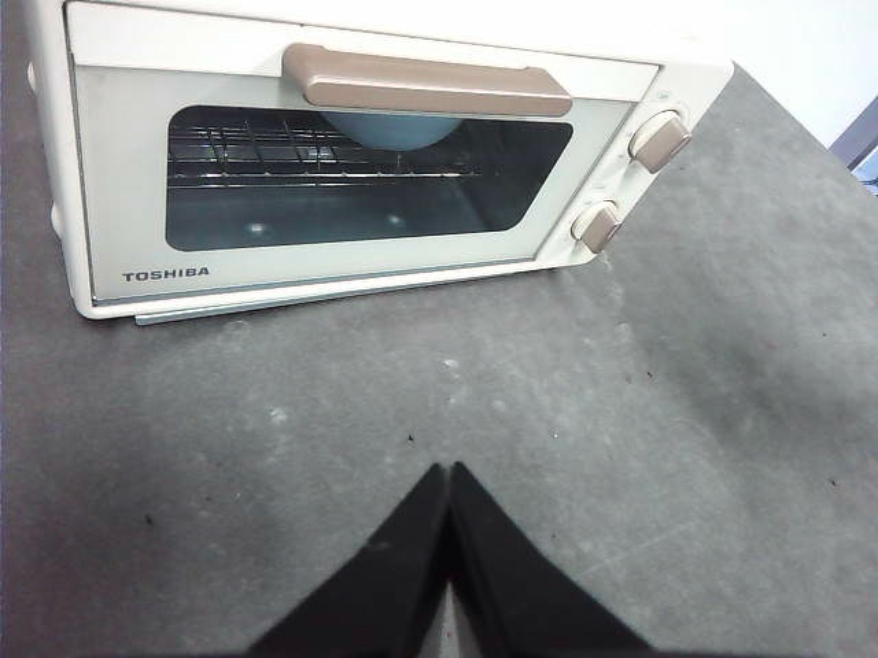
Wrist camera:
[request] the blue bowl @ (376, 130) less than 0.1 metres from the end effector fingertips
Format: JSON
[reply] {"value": false}
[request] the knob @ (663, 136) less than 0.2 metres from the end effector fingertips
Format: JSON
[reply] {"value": false}
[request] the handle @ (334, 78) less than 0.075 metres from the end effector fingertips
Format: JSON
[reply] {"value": false}
